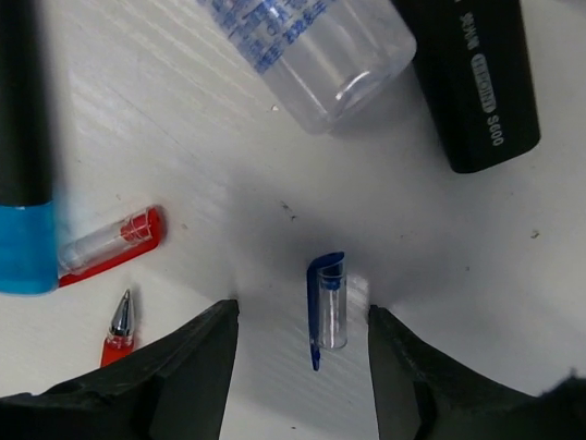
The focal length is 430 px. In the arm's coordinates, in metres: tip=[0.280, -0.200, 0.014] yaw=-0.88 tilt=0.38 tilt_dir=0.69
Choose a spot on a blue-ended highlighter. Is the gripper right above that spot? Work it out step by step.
Blue-ended highlighter: pixel (12, 143)
Where the gripper would land: (299, 310)
Error right in the image: about -0.075 m
Error up in the image: about 0.060 m
Image right, in the arm's axes = (cos(yaw), sin(yaw)) = (cos(-0.88), sin(-0.88)) = (0.637, -0.771)
Image up, in the arm's axes = (-sin(yaw), cos(yaw)) = (0.771, 0.637)
Move = error right * image right + error up * image up = -0.075 * (0.637, -0.771) + 0.060 * (0.771, 0.637) = (-0.002, 0.096) m
New position = tip + move = (0.280, -0.200) + (-0.002, 0.096) = (0.278, -0.104) m
Distance to move = sqrt((-0.002)^2 + 0.096^2) = 0.096 m
Lined up (within 0.02 m)? 0.096 >= 0.02, so no
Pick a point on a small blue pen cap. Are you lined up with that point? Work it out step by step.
Small blue pen cap: pixel (328, 310)
Where the gripper would land: (299, 310)
Error right in the image: about 0.010 m
Error up in the image: about 0.000 m
Image right, in the arm's axes = (cos(yaw), sin(yaw)) = (cos(-0.88), sin(-0.88)) = (0.637, -0.771)
Image up, in the arm's axes = (-sin(yaw), cos(yaw)) = (0.771, 0.637)
Move = error right * image right + error up * image up = 0.010 * (0.637, -0.771) + 0.000 * (0.771, 0.637) = (0.006, -0.008) m
New position = tip + move = (0.280, -0.200) + (0.006, -0.008) = (0.286, -0.208) m
Distance to move = sqrt(0.006^2 + (-0.008)^2) = 0.010 m
Lined up (within 0.02 m)? 0.010 < 0.02, so yes
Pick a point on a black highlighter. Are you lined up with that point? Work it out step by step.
Black highlighter: pixel (476, 76)
Where the gripper would land: (299, 310)
Error right in the image: about 0.044 m
Error up in the image: about 0.077 m
Image right, in the arm's axes = (cos(yaw), sin(yaw)) = (cos(-0.88), sin(-0.88)) = (0.637, -0.771)
Image up, in the arm's axes = (-sin(yaw), cos(yaw)) = (0.771, 0.637)
Move = error right * image right + error up * image up = 0.044 * (0.637, -0.771) + 0.077 * (0.771, 0.637) = (0.087, 0.015) m
New position = tip + move = (0.280, -0.200) + (0.087, 0.015) = (0.367, -0.185) m
Distance to move = sqrt(0.087^2 + 0.015^2) = 0.088 m
Lined up (within 0.02 m)? 0.088 >= 0.02, so no
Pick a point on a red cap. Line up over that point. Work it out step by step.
Red cap: pixel (110, 242)
Where the gripper would land: (299, 310)
Error right in the image: about -0.061 m
Error up in the image: about 0.026 m
Image right, in the arm's axes = (cos(yaw), sin(yaw)) = (cos(-0.88), sin(-0.88)) = (0.637, -0.771)
Image up, in the arm's axes = (-sin(yaw), cos(yaw)) = (0.771, 0.637)
Move = error right * image right + error up * image up = -0.061 * (0.637, -0.771) + 0.026 * (0.771, 0.637) = (-0.019, 0.064) m
New position = tip + move = (0.280, -0.200) + (-0.019, 0.064) = (0.261, -0.136) m
Distance to move = sqrt((-0.019)^2 + 0.064^2) = 0.067 m
Lined up before moving (within 0.02 m)? 0.067 >= 0.02, so no
